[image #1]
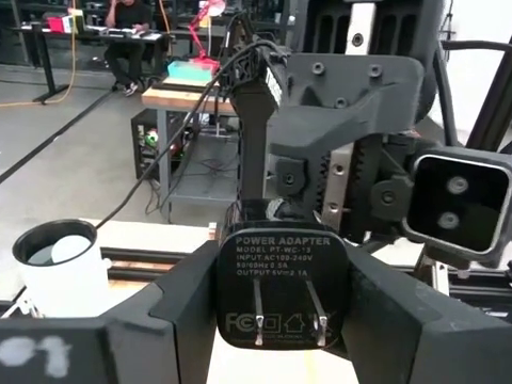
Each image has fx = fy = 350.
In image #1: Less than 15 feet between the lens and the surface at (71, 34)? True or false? true
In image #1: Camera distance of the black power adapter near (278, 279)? 0.3 feet
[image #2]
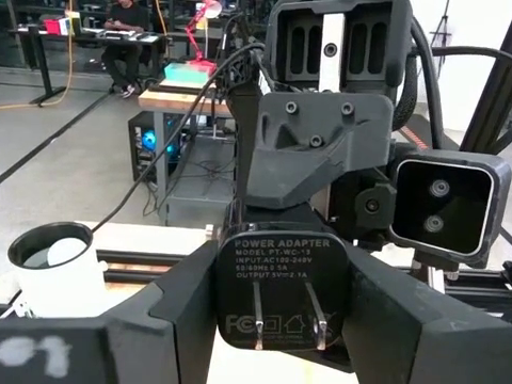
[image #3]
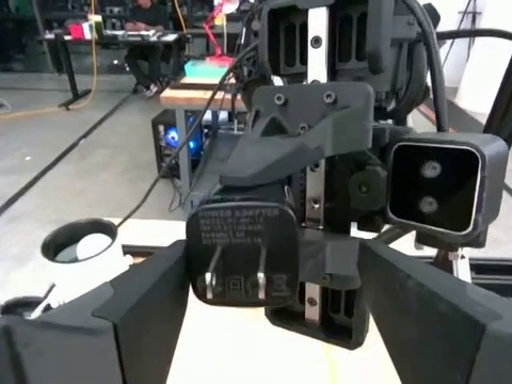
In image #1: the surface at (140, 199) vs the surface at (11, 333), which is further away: the surface at (140, 199)
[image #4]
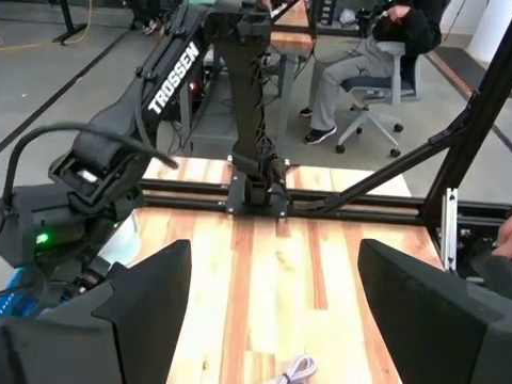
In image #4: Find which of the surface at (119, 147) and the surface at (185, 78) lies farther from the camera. the surface at (185, 78)
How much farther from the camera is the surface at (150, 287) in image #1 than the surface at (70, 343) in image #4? 0.1 feet
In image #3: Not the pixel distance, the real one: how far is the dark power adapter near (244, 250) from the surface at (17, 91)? 18.1 feet
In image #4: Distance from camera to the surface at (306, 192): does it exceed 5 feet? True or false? false
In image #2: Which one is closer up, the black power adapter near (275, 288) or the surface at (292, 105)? the black power adapter near (275, 288)
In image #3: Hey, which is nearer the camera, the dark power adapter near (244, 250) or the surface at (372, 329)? the dark power adapter near (244, 250)
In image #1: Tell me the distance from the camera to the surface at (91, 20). 11.8 feet
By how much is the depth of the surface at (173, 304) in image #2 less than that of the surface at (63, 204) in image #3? 7.5 feet
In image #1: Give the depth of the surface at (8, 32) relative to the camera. 14.5 feet
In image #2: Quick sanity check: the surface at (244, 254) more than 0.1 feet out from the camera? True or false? true
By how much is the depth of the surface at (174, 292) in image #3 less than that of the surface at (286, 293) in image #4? 1.7 feet
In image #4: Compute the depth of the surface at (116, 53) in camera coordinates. 12.0 feet
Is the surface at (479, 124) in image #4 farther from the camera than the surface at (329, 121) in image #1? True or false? true
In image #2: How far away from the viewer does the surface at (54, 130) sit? 10.8 feet
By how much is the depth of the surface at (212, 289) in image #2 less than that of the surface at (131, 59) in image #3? 13.2 feet
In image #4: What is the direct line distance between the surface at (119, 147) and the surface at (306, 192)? 1.6 feet
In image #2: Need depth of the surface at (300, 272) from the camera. 0.3 feet
